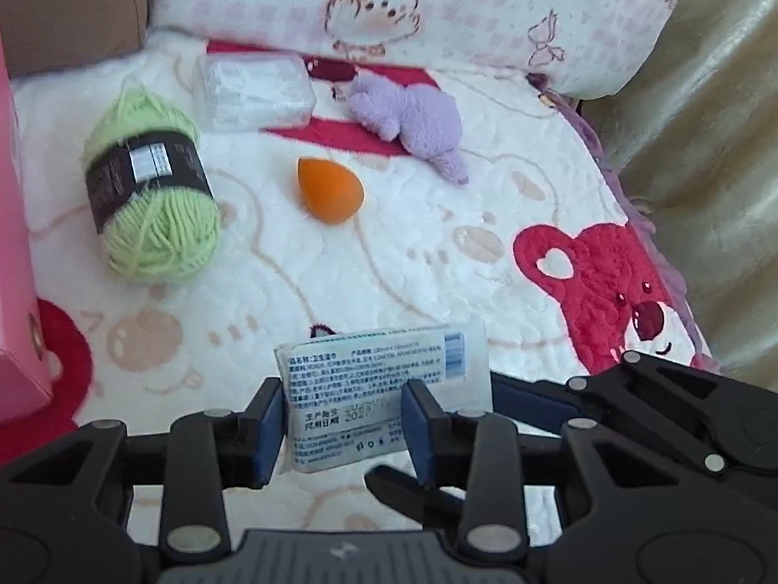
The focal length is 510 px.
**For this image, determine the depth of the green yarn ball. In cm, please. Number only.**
25.5

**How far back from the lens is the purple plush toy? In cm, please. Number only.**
40.7

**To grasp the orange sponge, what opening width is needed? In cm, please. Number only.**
4.3

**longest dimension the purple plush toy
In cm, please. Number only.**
10.5

